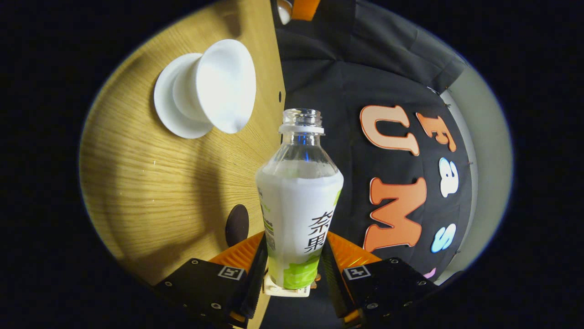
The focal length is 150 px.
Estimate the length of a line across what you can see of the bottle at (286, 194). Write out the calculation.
Physical size ≈ 4.8 cm
Opposite edges: (257, 186), (334, 209)
Apparent size = √((334 − 257)² + (209 − 186)²) = 80 px
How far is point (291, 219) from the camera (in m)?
0.08
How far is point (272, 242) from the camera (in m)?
0.10
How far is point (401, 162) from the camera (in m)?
0.55
